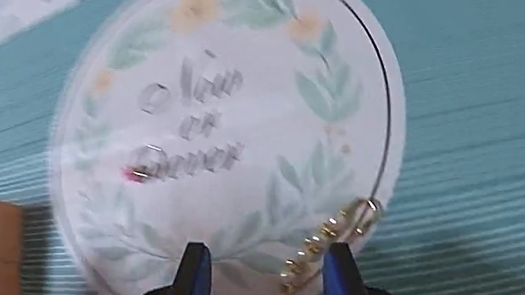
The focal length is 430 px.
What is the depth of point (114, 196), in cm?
21.3
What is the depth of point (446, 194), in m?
0.160
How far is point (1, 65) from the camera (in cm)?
29.0
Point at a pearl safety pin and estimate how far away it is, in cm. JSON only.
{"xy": [359, 216], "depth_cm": 17.0}
